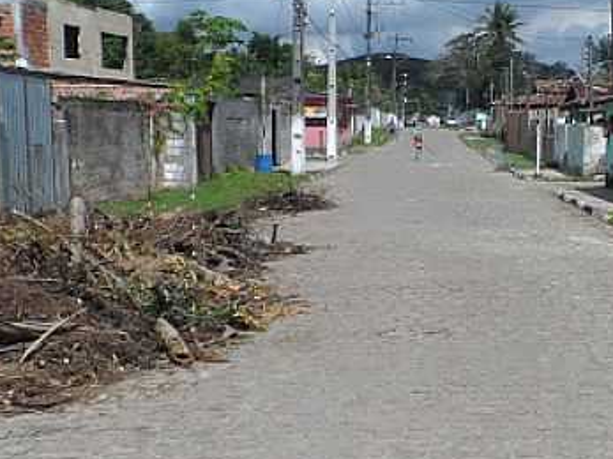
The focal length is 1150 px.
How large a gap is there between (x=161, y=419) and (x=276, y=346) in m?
2.49

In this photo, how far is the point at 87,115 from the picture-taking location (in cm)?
2252

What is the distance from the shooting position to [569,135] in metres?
45.8

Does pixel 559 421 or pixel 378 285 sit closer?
pixel 559 421

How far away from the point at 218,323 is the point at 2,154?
934cm

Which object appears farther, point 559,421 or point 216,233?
point 216,233

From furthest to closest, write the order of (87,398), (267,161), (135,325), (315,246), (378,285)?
(267,161) → (315,246) → (378,285) → (135,325) → (87,398)

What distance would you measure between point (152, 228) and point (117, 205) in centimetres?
931

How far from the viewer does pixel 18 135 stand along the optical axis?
1911 cm

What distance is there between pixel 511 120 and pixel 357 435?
71465mm

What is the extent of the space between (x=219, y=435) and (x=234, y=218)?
11.4 metres

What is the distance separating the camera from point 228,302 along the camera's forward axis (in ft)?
35.2

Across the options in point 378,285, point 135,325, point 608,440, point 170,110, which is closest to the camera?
point 608,440

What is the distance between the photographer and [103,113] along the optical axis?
77.3 feet

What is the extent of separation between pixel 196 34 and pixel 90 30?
24027 millimetres

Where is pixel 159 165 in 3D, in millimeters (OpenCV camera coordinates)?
(-3456, -1528, 28494)

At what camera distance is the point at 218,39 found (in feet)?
110

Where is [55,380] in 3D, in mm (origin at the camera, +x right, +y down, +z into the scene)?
(-1692, 1035, 8149)

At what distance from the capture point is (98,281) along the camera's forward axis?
32.8 ft

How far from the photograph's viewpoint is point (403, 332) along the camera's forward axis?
9997 mm

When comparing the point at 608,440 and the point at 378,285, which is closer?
the point at 608,440

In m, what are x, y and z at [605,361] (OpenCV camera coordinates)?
(2.27, 1.00, 8.57)

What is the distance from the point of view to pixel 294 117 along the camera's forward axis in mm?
41150
